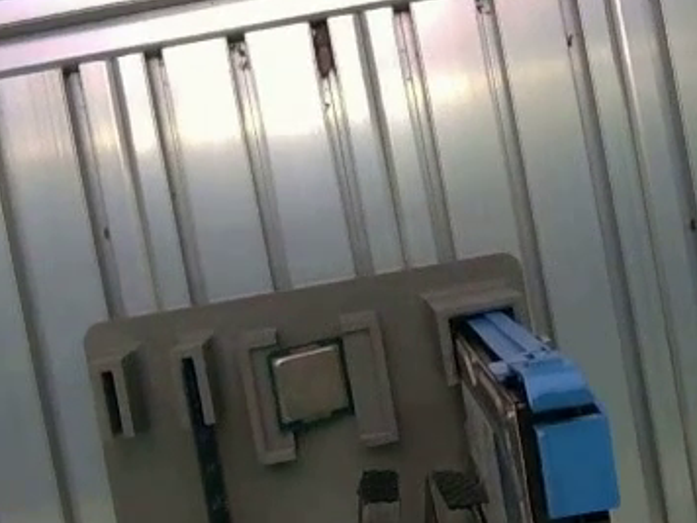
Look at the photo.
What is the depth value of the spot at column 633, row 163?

Looks like 37.1 centimetres.

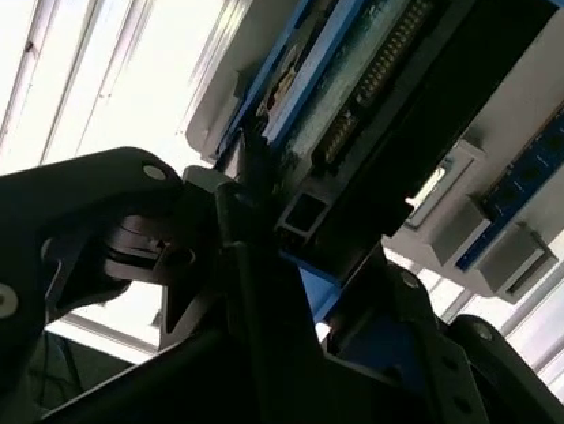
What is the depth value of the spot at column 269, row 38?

Looks like 25.6 centimetres.

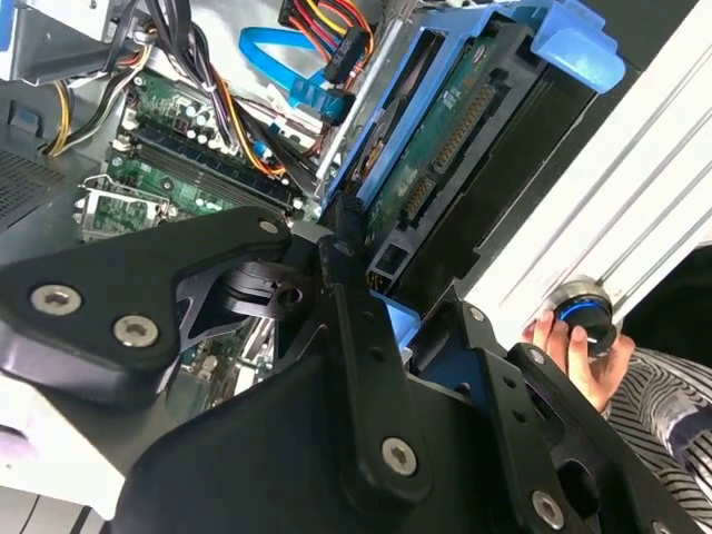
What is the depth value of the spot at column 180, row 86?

Looks like 34.3 centimetres.

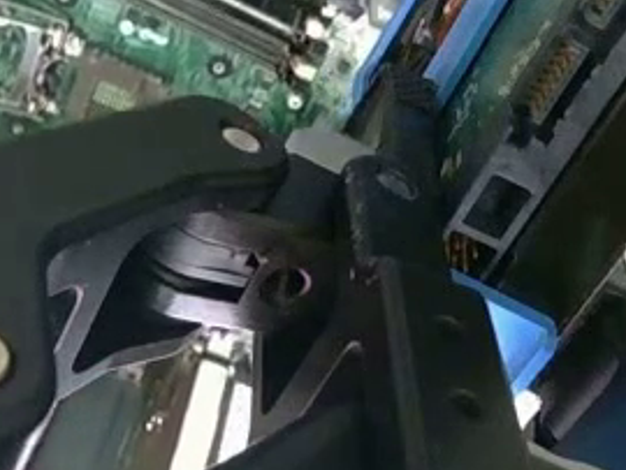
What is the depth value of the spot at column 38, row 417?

Looks like 6.9 centimetres.

